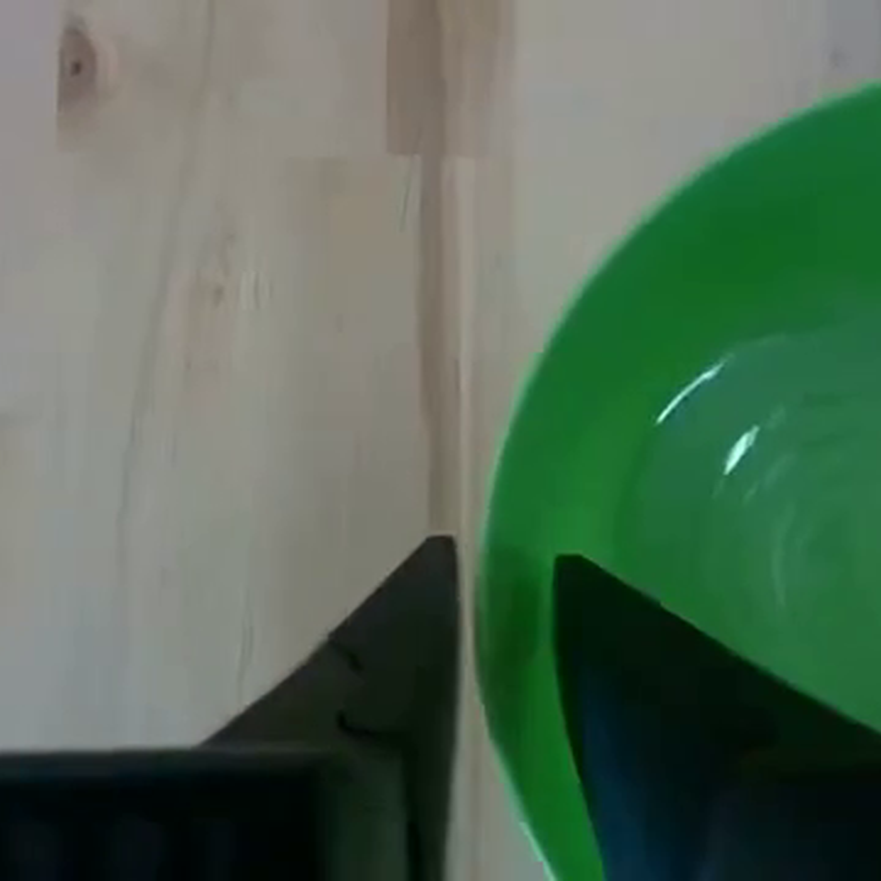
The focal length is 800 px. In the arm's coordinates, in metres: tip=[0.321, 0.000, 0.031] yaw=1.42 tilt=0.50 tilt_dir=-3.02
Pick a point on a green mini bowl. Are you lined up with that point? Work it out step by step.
Green mini bowl: pixel (857, 436)
Where the gripper would land: (505, 586)
Offset right in the picture ≈ 0.055 m
Offset up in the picture ≈ 0.023 m
Picture right, in the arm's axes = (cos(yaw), sin(yaw)) = (cos(1.42), sin(1.42)) = (0.150, 0.989)
Picture up, in the arm's axes = (-sin(yaw), cos(yaw)) = (-0.989, 0.150)
Move = offset right × picture right + offset up × picture up = 0.055 × (0.150, 0.989) + 0.023 × (-0.989, 0.150) = (-0.014, 0.058) m
New position = tip + move = (0.321, 0.000) + (-0.014, 0.058) = (0.307, 0.058) m
Distance to move = √((-0.014)² + 0.058²) = 0.060 m
Lined up (within 0.02 m)? 0.060 ≥ 0.02, so no
